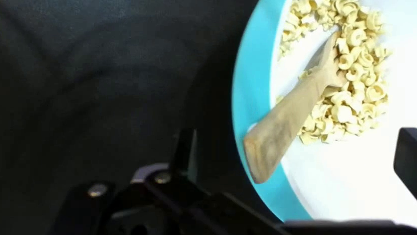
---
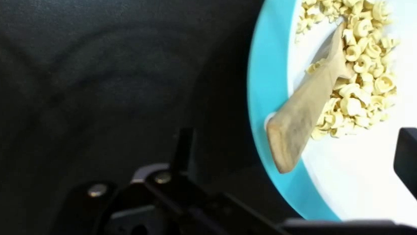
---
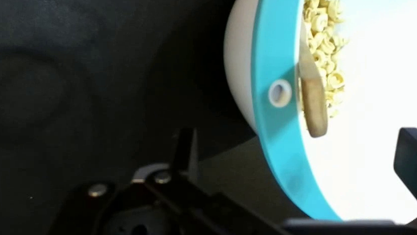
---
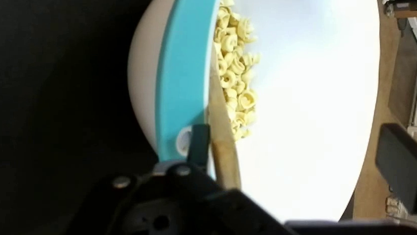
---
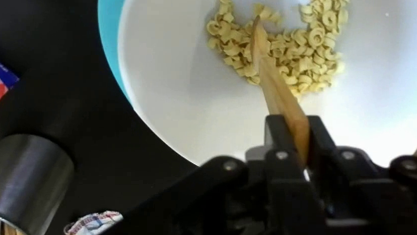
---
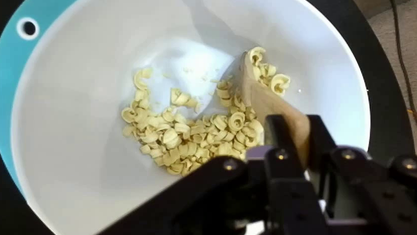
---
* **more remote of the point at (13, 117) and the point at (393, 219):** The point at (13, 117)
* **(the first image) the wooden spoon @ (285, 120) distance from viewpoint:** 21 centimetres
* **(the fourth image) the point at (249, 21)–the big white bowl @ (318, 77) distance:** 10 centimetres
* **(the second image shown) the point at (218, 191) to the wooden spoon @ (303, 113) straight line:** 21 centimetres
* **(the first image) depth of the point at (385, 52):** 40 centimetres
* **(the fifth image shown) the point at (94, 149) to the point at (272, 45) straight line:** 35 centimetres
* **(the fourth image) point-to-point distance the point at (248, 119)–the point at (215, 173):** 28 centimetres
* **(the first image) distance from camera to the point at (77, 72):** 33 centimetres
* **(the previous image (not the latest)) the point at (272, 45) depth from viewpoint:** 43 centimetres
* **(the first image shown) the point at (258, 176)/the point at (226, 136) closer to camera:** The point at (258, 176)
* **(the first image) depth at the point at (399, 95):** 41 centimetres
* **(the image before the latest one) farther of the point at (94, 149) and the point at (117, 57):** The point at (94, 149)
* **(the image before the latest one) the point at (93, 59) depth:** 51 centimetres
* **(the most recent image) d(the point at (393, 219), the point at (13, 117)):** 26 centimetres
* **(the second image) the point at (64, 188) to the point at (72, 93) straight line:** 8 centimetres
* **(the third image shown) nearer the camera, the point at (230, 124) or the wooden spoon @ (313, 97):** The wooden spoon @ (313, 97)
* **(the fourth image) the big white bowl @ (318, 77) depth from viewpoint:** 41 centimetres
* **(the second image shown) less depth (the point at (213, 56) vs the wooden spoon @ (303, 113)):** The wooden spoon @ (303, 113)
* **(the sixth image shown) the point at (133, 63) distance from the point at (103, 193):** 14 centimetres
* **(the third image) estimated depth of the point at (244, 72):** 26 centimetres
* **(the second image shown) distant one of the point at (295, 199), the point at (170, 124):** The point at (170, 124)
